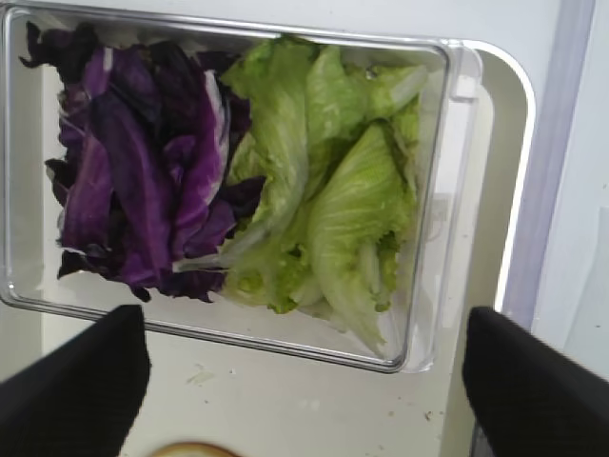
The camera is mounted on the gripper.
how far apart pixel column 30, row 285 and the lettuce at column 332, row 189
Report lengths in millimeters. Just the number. 185
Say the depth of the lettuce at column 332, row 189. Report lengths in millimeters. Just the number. 190
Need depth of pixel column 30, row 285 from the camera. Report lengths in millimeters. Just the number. 260
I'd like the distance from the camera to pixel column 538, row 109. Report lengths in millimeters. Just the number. 221
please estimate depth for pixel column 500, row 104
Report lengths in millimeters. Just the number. 215
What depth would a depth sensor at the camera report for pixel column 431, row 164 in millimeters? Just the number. 182
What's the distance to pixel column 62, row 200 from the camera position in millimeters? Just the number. 233
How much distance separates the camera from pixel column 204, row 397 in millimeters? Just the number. 267
